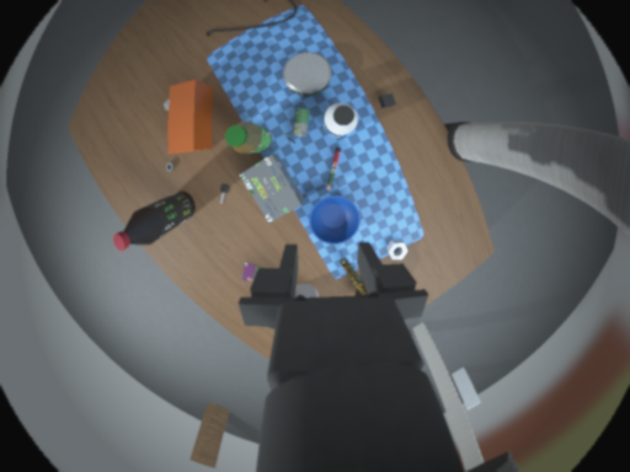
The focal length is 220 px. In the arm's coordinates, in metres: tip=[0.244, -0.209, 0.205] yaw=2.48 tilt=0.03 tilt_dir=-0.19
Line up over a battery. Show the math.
Battery: pixel (300, 122)
Where the gripper would land: (321, 188)
Offset right in the image: about -0.034 m
Offset up in the image: about 0.127 m
Image right, in the arm's axes = (cos(yaw), sin(yaw)) = (cos(2.48), sin(2.48)) = (-0.789, 0.614)
Image up, in the arm's axes = (-sin(yaw), cos(yaw)) = (-0.614, -0.789)
Move = offset right * image right + offset up * image up = -0.034 * (-0.789, 0.614) + 0.127 * (-0.614, -0.789) = (-0.051, -0.121) m
Target = tip + move = (0.244, -0.209) + (-0.051, -0.121) = (0.193, -0.330) m
Length of the move = sqrt((-0.051)^2 + (-0.121)^2) = 0.131 m
Lined up already (within 0.02 m)? 0.131 >= 0.02, so no
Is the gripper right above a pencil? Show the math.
Pencil: pixel (334, 167)
Where the gripper would land: (321, 188)
Offset right in the image: about 0.024 m
Offset up in the image: about 0.040 m
Image right, in the arm's axes = (cos(yaw), sin(yaw)) = (cos(2.48), sin(2.48)) = (-0.789, 0.614)
Image up, in the arm's axes = (-sin(yaw), cos(yaw)) = (-0.614, -0.789)
Move = offset right * image right + offset up * image up = 0.024 * (-0.789, 0.614) + 0.040 * (-0.614, -0.789) = (-0.043, -0.017) m
Target = tip + move = (0.244, -0.209) + (-0.043, -0.017) = (0.201, -0.226) m
Length of the move = sqrt((-0.043)^2 + (-0.017)^2) = 0.046 m
Lined up (within 0.02 m)? 0.046 >= 0.02, so no
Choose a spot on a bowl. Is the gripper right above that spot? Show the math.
Bowl: pixel (334, 220)
Where the gripper would land: (321, 188)
Offset right in the image: about 0.024 m
Offset up in the image: about -0.067 m
Image right, in the arm's axes = (cos(yaw), sin(yaw)) = (cos(2.48), sin(2.48)) = (-0.789, 0.614)
Image up, in the arm's axes = (-sin(yaw), cos(yaw)) = (-0.614, -0.789)
Move = offset right * image right + offset up * image up = 0.024 * (-0.789, 0.614) + (-0.067) * (-0.614, -0.789) = (0.022, 0.068) m
Target = tip + move = (0.244, -0.209) + (0.022, 0.068) = (0.266, -0.141) m
Length of the move = sqrt(0.022^2 + 0.068^2) = 0.071 m
Lined up (within 0.02 m)? 0.071 >= 0.02, so no
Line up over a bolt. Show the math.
Bolt: pixel (353, 277)
Where the gripper would land: (321, 188)
Offset right in the image: about 0.067 m
Offset up in the image: about -0.187 m
Image right, in the arm's axes = (cos(yaw), sin(yaw)) = (cos(2.48), sin(2.48)) = (-0.789, 0.614)
Image up, in the arm's axes = (-sin(yaw), cos(yaw)) = (-0.614, -0.789)
Move = offset right * image right + offset up * image up = 0.067 * (-0.789, 0.614) + (-0.187) * (-0.614, -0.789) = (0.062, 0.189) m
Target = tip + move = (0.244, -0.209) + (0.062, 0.189) = (0.306, -0.020) m
Length of the move = sqrt(0.062^2 + 0.189^2) = 0.199 m
Lined up already (within 0.02 m)? 0.199 >= 0.02, so no
